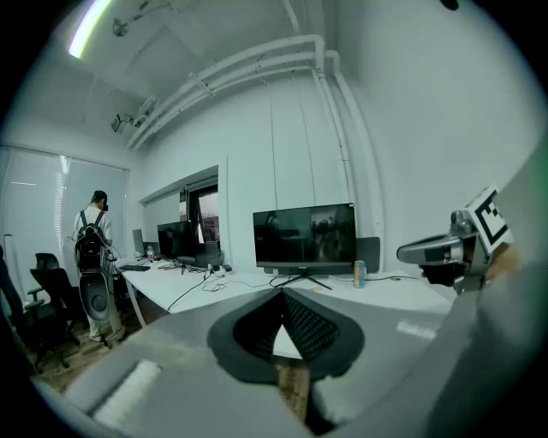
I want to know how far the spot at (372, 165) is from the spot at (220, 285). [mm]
1314

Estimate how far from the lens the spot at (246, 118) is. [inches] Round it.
43

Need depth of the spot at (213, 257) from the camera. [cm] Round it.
106

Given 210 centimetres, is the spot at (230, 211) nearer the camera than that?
yes

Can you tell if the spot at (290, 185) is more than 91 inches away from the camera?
no

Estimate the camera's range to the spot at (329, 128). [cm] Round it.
88

